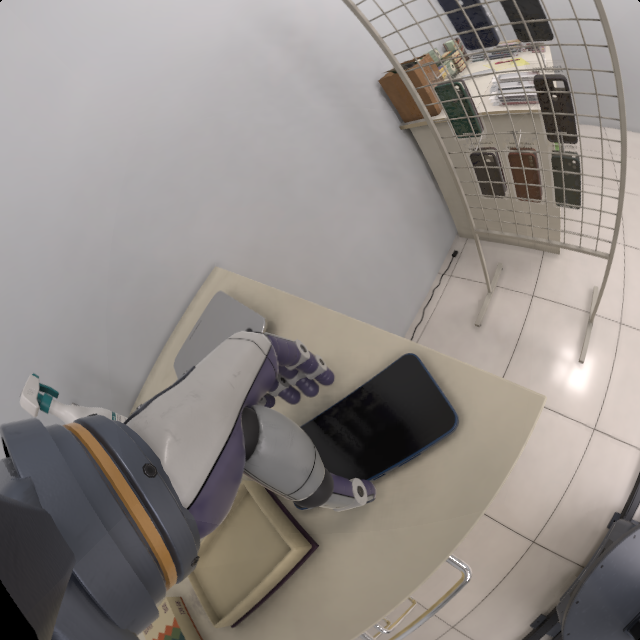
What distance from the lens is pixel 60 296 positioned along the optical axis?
0.413m

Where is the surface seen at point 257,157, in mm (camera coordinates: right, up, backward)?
(-164, 425, -612)

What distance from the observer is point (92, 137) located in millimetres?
351

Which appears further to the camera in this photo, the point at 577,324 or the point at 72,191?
the point at 577,324

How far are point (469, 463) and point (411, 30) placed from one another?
1.684m

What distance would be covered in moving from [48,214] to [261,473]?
0.686 metres

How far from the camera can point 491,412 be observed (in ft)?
0.474

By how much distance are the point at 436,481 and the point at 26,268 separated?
2.565 feet

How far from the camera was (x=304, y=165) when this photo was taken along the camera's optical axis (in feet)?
2.292

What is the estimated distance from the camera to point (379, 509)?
15.4cm

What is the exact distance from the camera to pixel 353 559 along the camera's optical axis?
14.1 cm

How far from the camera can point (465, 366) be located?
0.172m

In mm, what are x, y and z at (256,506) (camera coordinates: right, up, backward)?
(-56, -165, -196)

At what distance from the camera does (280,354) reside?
154 millimetres

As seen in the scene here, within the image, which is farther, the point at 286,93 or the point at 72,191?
the point at 286,93

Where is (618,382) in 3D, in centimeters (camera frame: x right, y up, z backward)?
(105.5, -22.1, -52.0)

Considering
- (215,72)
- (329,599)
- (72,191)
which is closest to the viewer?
(329,599)

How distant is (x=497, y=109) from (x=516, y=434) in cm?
97.2

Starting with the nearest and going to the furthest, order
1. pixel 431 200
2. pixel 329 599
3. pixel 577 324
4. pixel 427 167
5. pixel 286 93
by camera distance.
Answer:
pixel 329 599 < pixel 286 93 < pixel 577 324 < pixel 427 167 < pixel 431 200

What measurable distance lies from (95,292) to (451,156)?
49.87 inches

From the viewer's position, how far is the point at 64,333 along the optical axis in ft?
1.425

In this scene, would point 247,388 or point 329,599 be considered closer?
point 247,388

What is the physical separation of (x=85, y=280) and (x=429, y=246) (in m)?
1.298
